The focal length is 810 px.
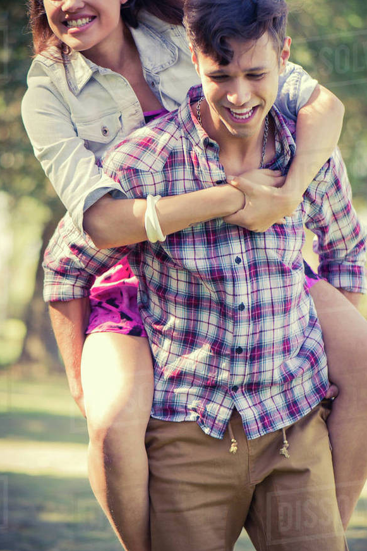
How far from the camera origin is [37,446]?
792cm

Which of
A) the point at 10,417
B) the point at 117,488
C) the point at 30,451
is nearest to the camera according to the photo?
the point at 117,488

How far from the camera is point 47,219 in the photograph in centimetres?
1046

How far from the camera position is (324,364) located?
228 centimetres

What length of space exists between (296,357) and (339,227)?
16.3 inches

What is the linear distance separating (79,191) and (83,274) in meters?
0.29

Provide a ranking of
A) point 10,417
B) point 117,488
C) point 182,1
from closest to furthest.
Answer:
1. point 117,488
2. point 182,1
3. point 10,417

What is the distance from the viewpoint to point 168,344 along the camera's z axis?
2.15m

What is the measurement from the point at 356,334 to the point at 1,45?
655cm

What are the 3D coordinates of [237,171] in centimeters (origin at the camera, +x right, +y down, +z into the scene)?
(14, -27, 213)

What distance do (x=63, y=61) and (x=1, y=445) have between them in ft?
19.9

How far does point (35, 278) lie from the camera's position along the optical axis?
38.1 ft

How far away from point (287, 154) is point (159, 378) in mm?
686

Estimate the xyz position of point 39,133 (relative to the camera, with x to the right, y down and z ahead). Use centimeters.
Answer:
(-40, -39, 225)

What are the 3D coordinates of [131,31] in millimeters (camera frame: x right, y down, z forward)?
(-166, -769, 2558)

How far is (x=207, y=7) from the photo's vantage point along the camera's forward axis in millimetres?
1947

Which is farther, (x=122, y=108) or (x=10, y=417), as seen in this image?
(x=10, y=417)

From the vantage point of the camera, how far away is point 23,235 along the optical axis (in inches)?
601

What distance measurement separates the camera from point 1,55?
8.14 metres

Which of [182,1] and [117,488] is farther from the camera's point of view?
[182,1]

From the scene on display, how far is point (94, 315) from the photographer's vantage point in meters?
2.35

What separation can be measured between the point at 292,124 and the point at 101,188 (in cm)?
59
